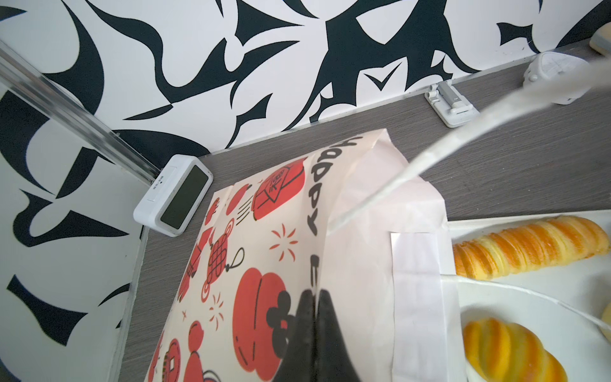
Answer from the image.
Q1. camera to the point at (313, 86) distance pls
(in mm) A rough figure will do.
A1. That's 464mm.

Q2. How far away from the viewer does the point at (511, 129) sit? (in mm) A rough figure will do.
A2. It's roughly 406mm from the lens.

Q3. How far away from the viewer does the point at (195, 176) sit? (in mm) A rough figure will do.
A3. Roughly 410mm from the viewpoint.

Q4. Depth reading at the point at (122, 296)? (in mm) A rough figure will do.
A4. 408mm.

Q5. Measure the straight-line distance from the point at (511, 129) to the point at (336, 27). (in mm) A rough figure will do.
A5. The distance is about 376mm.

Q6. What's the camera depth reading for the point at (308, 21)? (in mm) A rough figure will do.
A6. About 373mm.

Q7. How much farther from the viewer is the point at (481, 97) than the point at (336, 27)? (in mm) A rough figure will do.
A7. Roughly 67mm farther from the camera.

